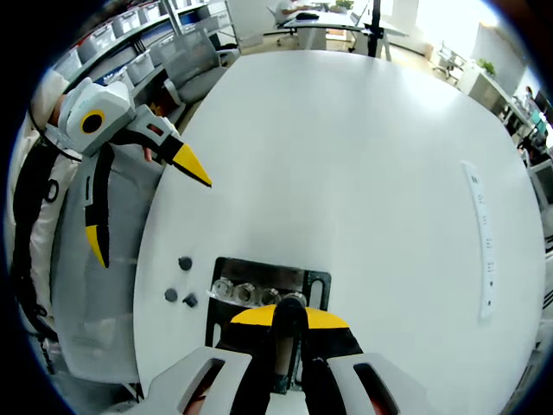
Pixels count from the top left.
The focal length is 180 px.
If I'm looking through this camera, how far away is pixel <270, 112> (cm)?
29.8 centimetres
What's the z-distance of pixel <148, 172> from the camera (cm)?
26.5 centimetres
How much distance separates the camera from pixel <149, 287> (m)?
0.213 metres
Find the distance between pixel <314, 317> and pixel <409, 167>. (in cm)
26.9 centimetres
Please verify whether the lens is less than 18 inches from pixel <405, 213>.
Yes
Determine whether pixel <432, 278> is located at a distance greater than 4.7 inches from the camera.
Yes
